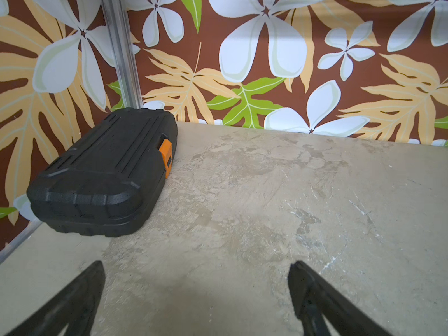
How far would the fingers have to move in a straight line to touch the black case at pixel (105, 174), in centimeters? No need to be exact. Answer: 18 centimeters
